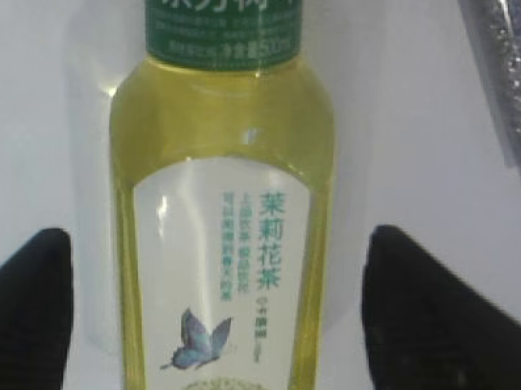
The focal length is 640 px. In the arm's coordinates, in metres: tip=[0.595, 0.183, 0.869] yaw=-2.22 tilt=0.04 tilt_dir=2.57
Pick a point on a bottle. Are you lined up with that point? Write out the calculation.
Bottle: at (222, 126)
Where the gripper would land: (217, 171)
Error right in the picture ~ 0.001 m
Error up in the picture ~ 0.009 m
Picture right, in the arm's axes = (cos(yaw), sin(yaw)) = (cos(-2.22), sin(-2.22)) = (-0.605, -0.797)
Picture up, in the arm's axes = (-sin(yaw), cos(yaw)) = (0.797, -0.605)
Move = error right * picture right + error up * picture up = 0.001 * (-0.605, -0.797) + 0.009 * (0.797, -0.605) = (0.007, -0.006) m
Target = tip + move = (0.595, 0.183) + (0.007, -0.006) = (0.602, 0.177) m
Length of the move = sqrt(0.007**2 + (-0.006)**2) = 0.009 m
Lined up (within 0.02 m)? 0.009 < 0.02, so yes
